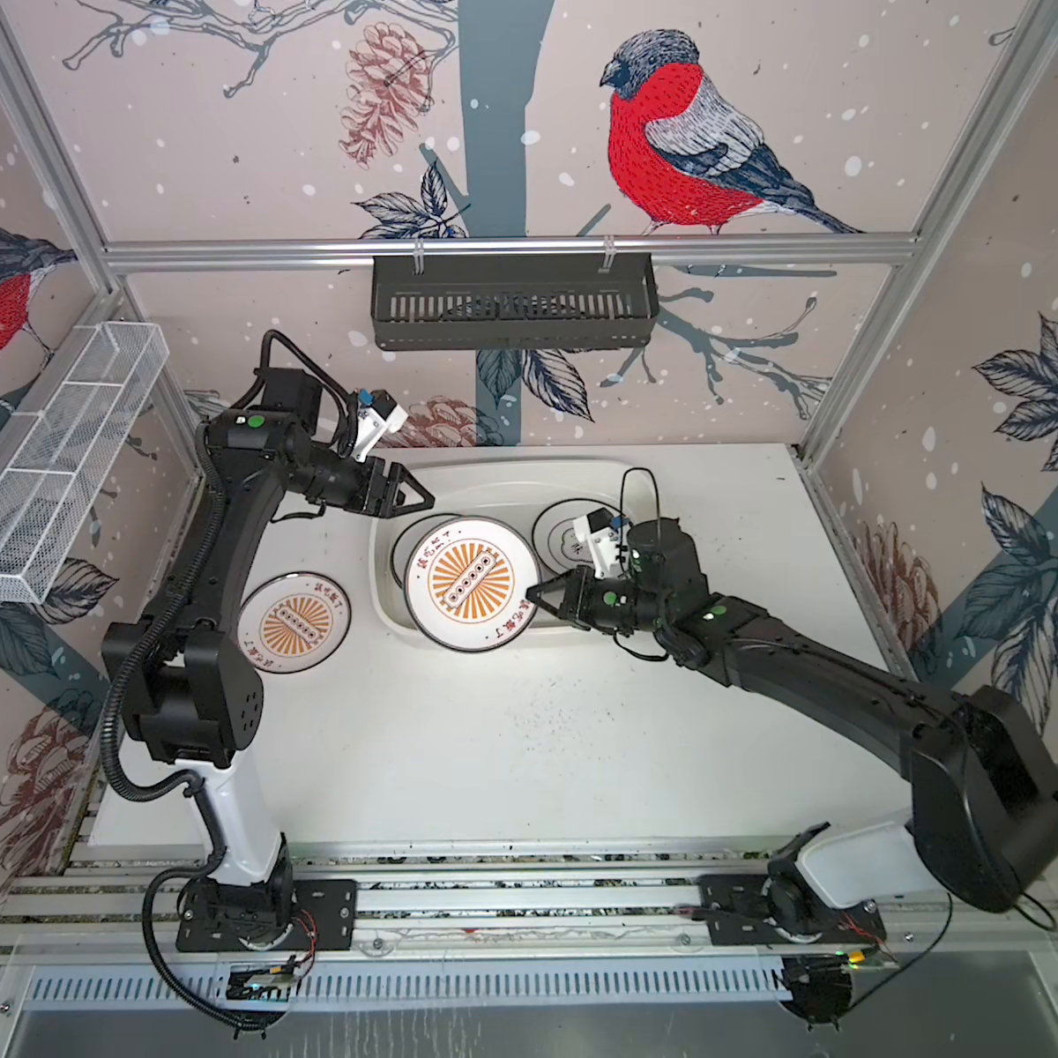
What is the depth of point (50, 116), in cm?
81.4
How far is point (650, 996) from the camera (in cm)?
70.6
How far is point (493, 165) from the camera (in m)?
0.887
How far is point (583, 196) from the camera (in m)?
0.915
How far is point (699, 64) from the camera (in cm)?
80.0
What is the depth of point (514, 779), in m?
0.856
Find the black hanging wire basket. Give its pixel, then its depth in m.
(454, 301), 1.080 m
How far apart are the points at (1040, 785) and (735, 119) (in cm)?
80.9
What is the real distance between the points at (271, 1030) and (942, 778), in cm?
69.6
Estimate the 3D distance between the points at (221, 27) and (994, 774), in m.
1.068
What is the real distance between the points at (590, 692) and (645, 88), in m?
0.810
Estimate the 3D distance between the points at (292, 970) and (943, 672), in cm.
94.9
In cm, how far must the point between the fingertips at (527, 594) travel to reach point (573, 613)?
11.2
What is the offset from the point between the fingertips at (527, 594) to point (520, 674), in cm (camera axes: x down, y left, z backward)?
13.4, 0.0, -12.5
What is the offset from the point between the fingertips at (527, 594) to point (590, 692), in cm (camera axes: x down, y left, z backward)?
15.6, -10.0, -10.4
